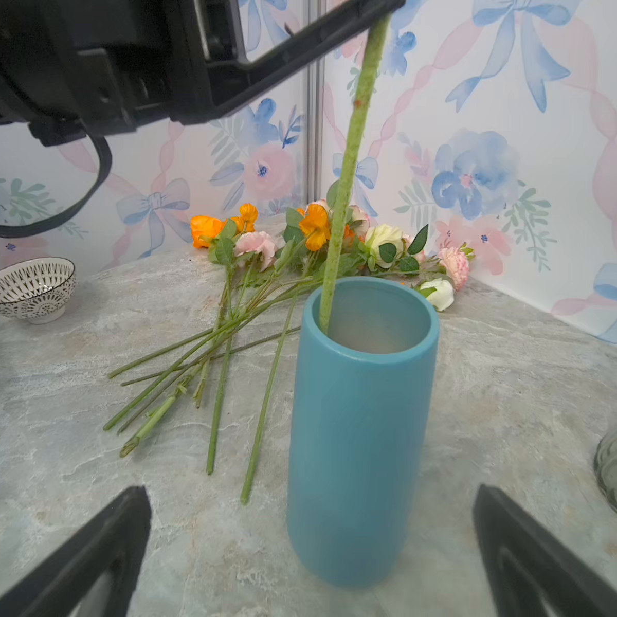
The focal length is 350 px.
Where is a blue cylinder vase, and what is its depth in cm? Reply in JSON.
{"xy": [360, 427], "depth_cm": 17.4}
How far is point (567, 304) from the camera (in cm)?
54.4
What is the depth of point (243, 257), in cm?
57.7
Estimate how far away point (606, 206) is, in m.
0.470
